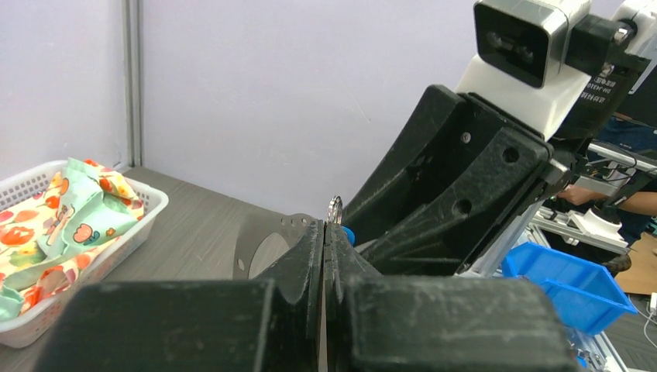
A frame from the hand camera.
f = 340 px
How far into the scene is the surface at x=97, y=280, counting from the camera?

57.5cm.

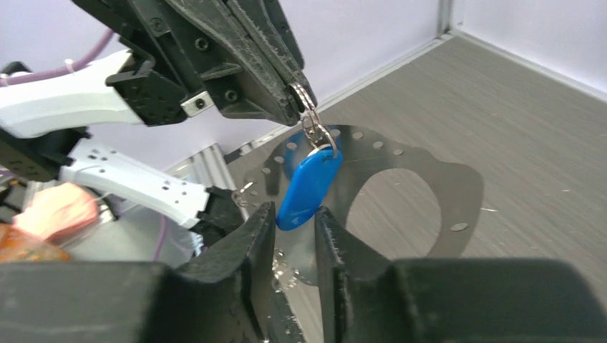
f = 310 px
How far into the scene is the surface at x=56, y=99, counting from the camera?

31.1cm.

